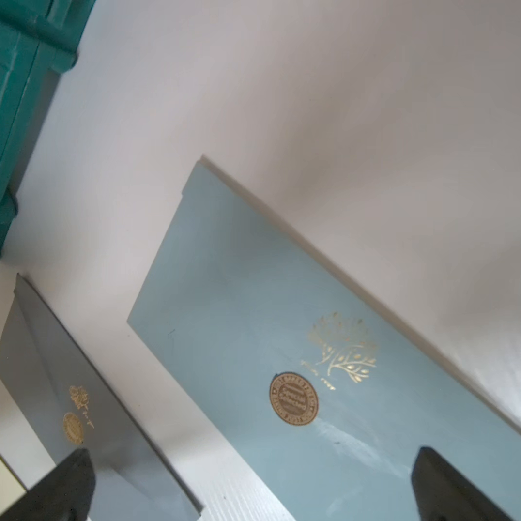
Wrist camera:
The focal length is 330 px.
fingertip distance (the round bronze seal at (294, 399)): 7.5 cm
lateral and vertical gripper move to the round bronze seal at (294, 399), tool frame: right 2.2 cm; down 3.5 cm
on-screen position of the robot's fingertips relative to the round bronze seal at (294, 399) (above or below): below
